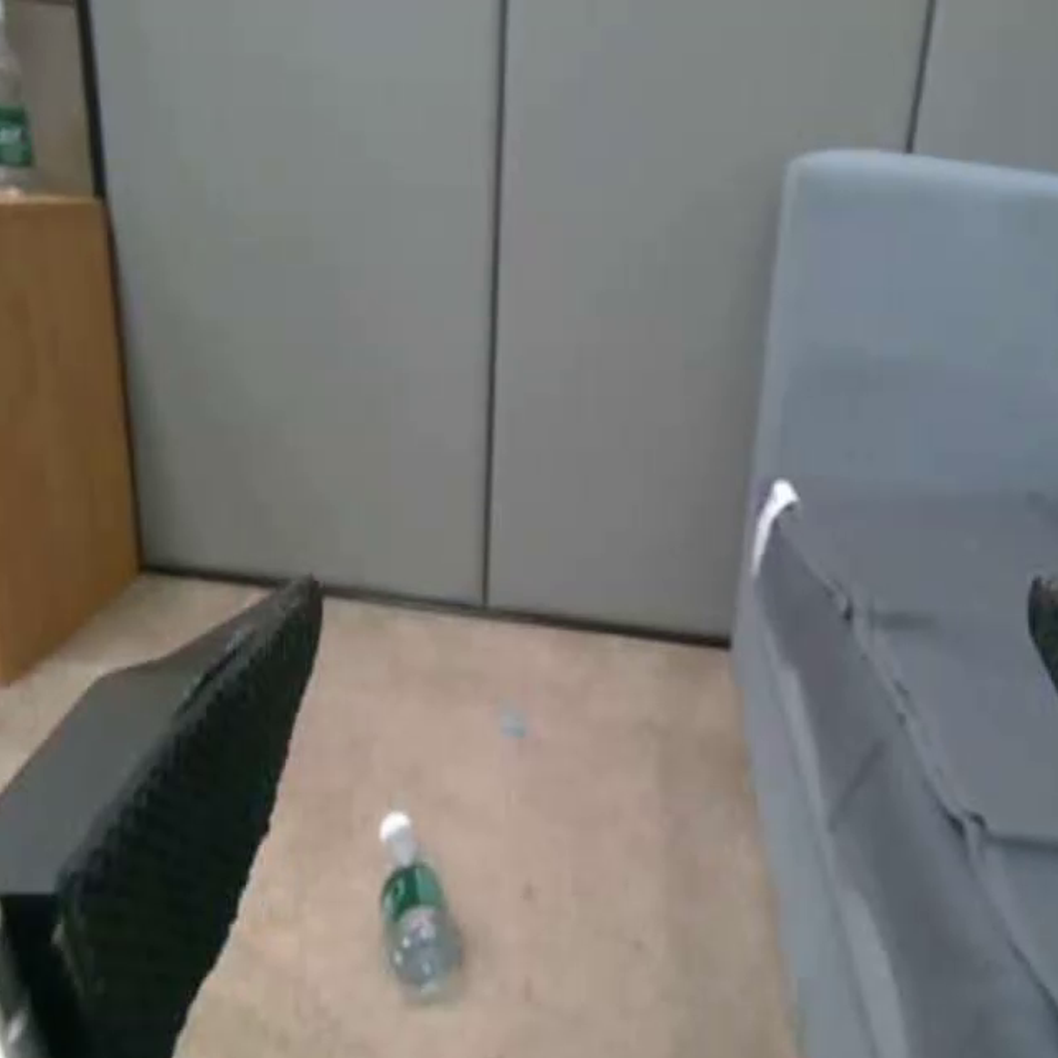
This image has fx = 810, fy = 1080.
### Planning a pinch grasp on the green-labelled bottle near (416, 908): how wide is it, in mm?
About 62 mm across.

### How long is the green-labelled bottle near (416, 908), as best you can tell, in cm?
Somewhere around 17.8 cm.

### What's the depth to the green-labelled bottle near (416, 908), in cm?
74.2 cm or so.

